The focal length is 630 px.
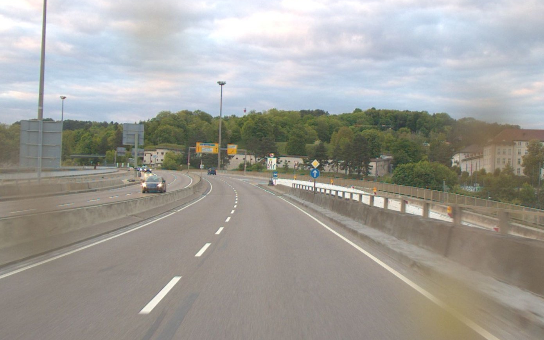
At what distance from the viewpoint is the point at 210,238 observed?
1738cm

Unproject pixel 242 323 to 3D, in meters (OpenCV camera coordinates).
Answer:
(-0.32, 1.62, 6.99)

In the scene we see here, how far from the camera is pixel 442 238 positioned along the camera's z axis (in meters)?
12.6

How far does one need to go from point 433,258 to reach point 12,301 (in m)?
7.13

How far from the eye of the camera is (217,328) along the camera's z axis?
6.79 m

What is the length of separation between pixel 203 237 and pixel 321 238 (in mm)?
3346

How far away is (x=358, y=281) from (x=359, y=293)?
1198 mm

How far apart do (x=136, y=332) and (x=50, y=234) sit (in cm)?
1026

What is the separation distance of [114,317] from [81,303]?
112cm

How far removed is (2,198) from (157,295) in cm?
3000

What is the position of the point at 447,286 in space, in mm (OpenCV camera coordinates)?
(2699, 1703, 9580)

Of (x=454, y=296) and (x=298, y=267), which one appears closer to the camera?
(x=454, y=296)

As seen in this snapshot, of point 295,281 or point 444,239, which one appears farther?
point 444,239

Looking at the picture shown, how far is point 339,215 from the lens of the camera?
1006 inches

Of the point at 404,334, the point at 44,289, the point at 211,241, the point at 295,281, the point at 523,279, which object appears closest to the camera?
the point at 404,334

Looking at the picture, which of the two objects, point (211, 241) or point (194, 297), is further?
point (211, 241)

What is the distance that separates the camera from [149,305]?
312 inches

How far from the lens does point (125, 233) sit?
1893 centimetres

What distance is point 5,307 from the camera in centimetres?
784

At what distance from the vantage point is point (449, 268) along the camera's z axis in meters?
10.2

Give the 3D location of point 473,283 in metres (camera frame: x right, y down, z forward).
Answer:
(2.80, 1.50, 8.68)

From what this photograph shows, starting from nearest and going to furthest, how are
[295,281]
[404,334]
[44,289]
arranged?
[404,334] → [44,289] → [295,281]

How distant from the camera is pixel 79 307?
7.83 metres
